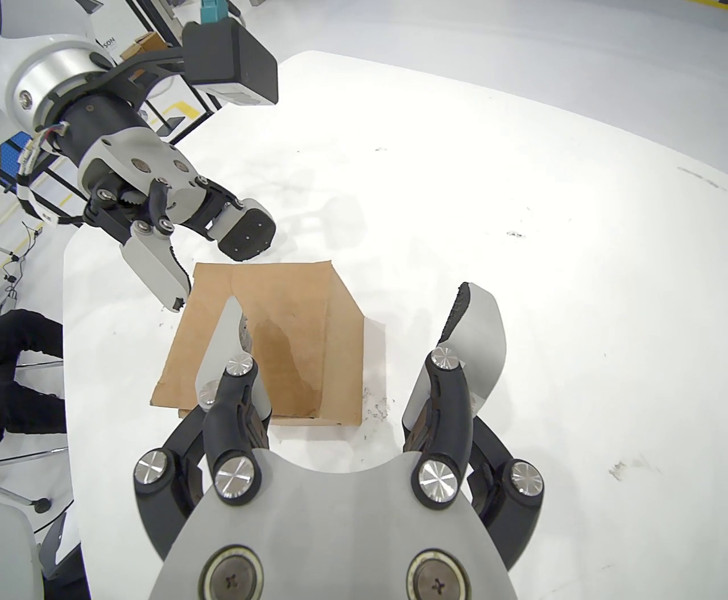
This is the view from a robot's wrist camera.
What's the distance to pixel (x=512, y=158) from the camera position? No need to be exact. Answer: 24 cm
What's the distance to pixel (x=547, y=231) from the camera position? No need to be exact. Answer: 20 cm
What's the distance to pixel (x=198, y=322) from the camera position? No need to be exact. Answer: 14 cm
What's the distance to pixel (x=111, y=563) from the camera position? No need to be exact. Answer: 19 cm
